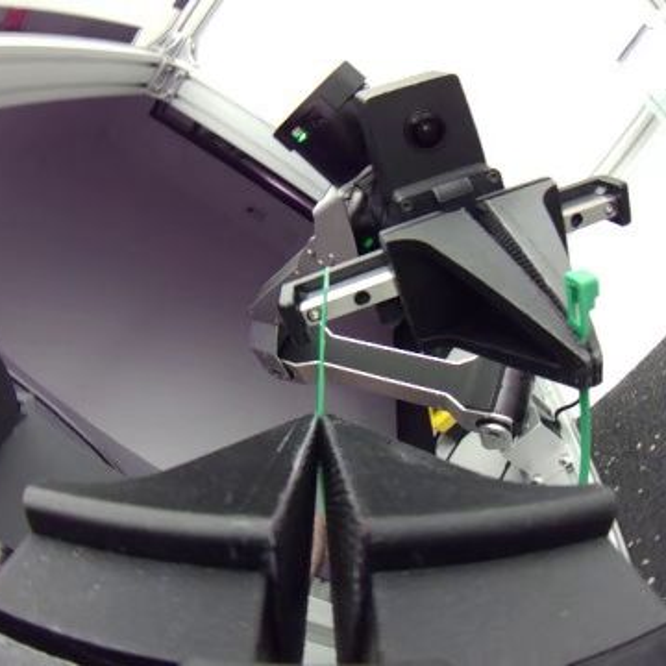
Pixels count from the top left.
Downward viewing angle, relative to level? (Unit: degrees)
12
